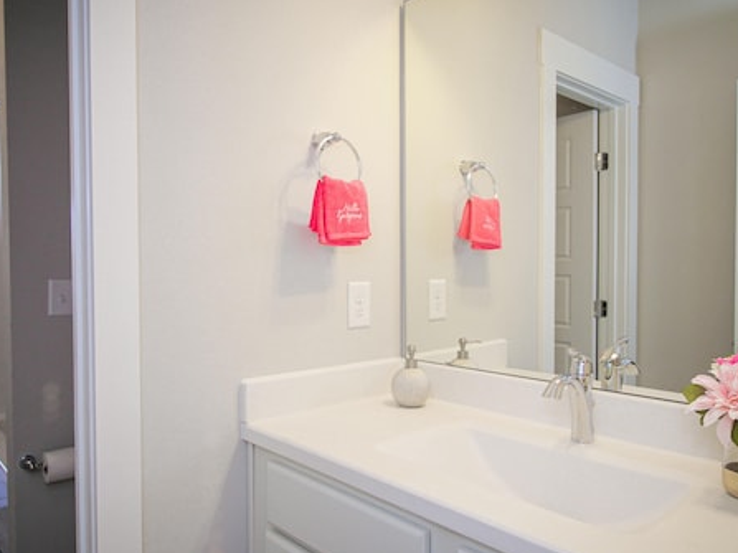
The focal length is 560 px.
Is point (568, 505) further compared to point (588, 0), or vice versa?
point (588, 0)

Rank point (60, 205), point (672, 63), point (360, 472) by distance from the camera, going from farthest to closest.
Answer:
point (60, 205)
point (672, 63)
point (360, 472)

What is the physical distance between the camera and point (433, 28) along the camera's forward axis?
5.39 ft

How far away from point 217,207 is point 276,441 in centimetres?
54

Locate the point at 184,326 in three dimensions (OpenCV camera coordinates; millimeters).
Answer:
(-407, 109, 1204)

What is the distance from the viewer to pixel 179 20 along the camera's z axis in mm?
1203

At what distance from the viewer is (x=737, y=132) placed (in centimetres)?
111

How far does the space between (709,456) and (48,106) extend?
2.12m

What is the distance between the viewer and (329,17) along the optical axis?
149cm

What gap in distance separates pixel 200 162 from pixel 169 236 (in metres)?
0.18

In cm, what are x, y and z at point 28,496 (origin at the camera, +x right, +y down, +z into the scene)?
(-114, 74, 180)

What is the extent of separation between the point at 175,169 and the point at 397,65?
792 millimetres

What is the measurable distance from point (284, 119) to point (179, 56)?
28 cm

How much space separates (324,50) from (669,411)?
1.17 m

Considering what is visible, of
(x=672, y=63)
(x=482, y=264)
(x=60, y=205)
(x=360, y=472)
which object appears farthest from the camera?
(x=60, y=205)

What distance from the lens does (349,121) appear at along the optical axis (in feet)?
5.03

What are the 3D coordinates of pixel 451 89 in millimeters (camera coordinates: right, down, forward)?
(235, -534, 1628)

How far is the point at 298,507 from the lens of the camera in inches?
45.1

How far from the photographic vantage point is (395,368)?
5.45ft

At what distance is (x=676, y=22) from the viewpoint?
4.00ft

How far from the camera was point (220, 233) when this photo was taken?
1262mm

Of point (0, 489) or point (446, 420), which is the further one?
point (0, 489)

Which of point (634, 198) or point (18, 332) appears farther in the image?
point (18, 332)
